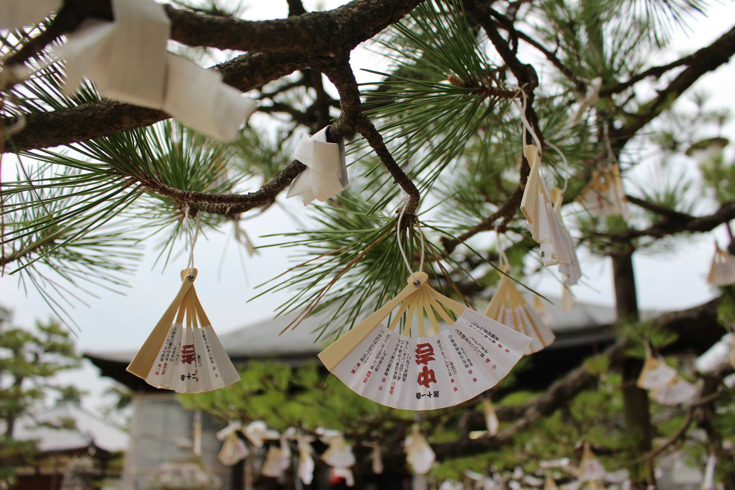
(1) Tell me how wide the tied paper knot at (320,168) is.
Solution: Approximately 0.038 m
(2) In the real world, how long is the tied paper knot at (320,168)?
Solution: Approximately 0.056 m
